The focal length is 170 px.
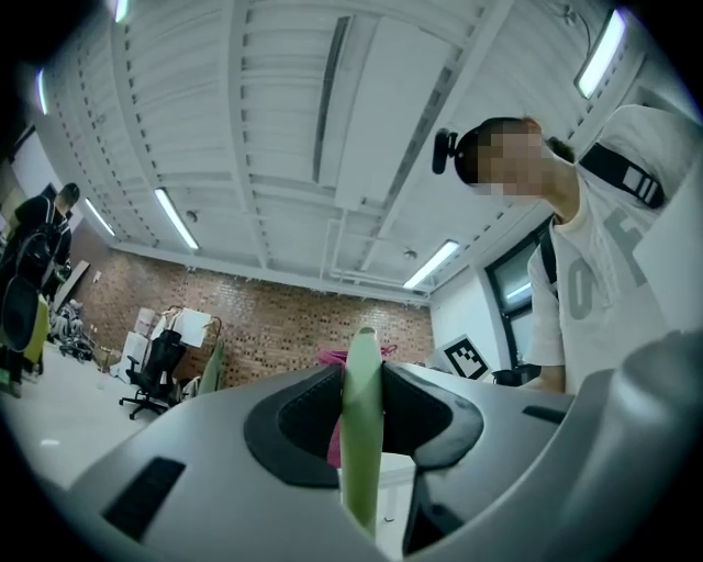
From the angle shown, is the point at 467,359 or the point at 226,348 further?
the point at 226,348

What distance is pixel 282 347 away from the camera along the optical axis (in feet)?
7.811

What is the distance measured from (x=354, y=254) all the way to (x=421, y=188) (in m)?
1.475

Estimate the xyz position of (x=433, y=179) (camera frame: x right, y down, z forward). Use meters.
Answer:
(0.848, -1.157, 1.615)

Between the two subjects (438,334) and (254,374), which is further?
(438,334)

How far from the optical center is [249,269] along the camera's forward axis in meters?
2.822

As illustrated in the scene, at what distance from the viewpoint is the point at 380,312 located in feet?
10.335

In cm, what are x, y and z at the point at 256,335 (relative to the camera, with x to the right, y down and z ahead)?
(-162.8, 86.7, 234.8)

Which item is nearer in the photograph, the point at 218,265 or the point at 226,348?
the point at 226,348

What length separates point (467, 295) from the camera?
2.535 meters

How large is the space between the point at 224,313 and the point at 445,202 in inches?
146.88

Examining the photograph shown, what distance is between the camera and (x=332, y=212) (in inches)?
82.71

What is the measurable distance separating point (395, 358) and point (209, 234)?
4.072 metres

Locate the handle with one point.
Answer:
[360, 438]

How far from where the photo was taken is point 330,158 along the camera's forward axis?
48.65 inches

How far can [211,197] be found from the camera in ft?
5.796

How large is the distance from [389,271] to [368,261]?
668 millimetres

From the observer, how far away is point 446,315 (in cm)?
293.4
